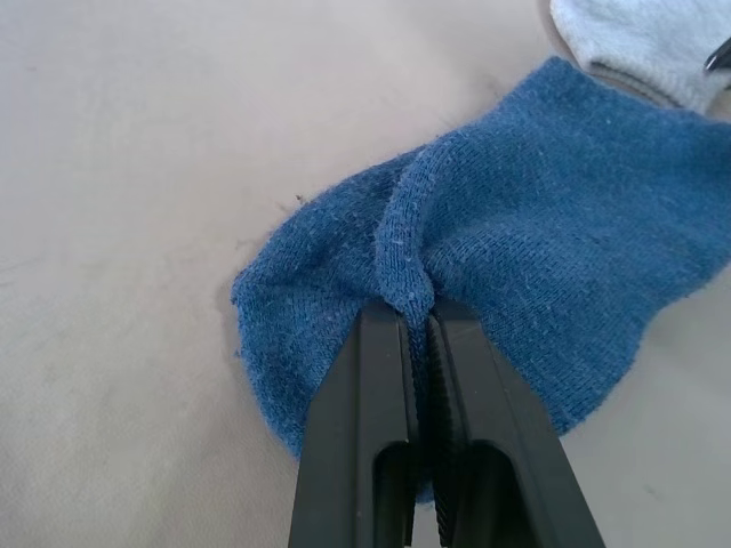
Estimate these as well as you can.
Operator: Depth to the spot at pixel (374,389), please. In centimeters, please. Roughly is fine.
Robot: 7
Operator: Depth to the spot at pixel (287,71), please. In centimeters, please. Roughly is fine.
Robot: 14
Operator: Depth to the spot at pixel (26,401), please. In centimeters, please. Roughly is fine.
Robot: 8
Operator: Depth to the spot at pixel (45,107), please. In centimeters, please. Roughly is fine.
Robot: 11
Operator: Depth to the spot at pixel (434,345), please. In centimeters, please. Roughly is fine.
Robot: 8
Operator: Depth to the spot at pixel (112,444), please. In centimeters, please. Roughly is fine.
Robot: 8
